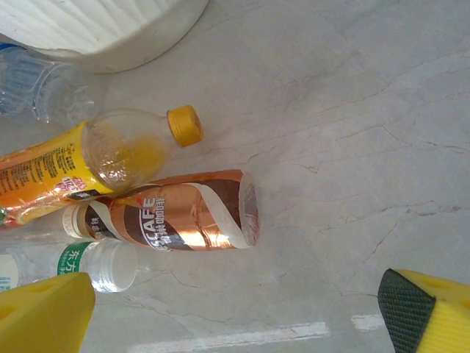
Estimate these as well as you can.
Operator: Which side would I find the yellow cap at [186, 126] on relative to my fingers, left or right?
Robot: Left.
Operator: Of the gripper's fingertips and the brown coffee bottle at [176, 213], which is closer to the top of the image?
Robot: The brown coffee bottle at [176, 213].
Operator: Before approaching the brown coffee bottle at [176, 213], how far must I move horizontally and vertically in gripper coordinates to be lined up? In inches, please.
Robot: Left by 1.5 in, then down by 1.4 in.
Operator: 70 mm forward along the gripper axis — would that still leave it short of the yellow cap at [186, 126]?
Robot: Yes.
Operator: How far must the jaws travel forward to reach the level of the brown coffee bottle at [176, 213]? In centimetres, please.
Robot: ~9.5 cm.
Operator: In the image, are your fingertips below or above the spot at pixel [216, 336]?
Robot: Above.
